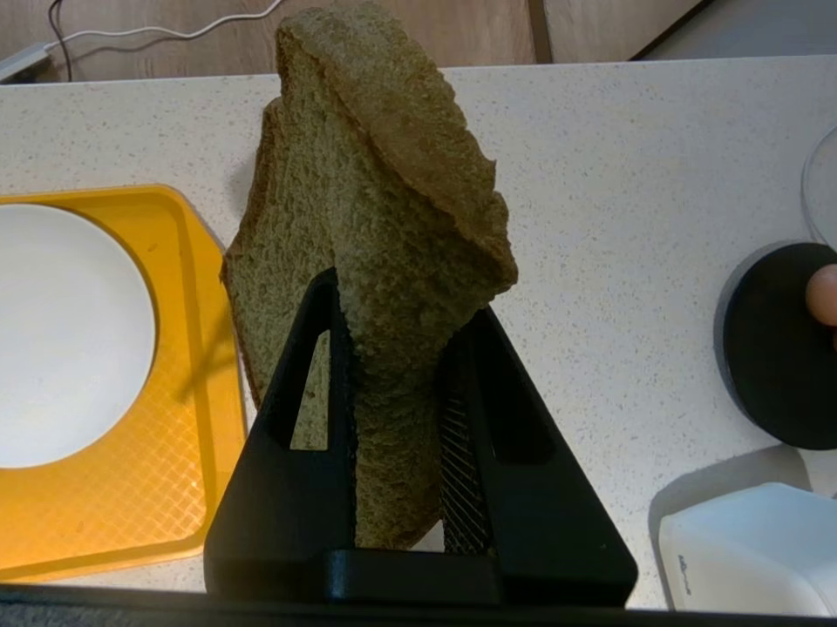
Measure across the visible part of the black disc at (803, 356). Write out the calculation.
Physical span ≈ 19.5 cm
Opposite edges: (803, 241), (803, 449)
Span in pixels = 449 - 241 = 208 px
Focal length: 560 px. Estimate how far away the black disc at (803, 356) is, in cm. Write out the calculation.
Distance from the camera = focal length * physical span / span in pixels = 560 * 19.5 / 208 = 52.5 cm
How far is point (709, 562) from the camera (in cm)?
42.7
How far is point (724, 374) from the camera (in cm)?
51.5
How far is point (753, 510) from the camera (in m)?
0.451
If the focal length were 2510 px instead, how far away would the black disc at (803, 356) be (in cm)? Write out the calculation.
Distance from the camera = focal length * physical span / span in pixels = 2510 * 19.5 / 208 = 235.3 cm
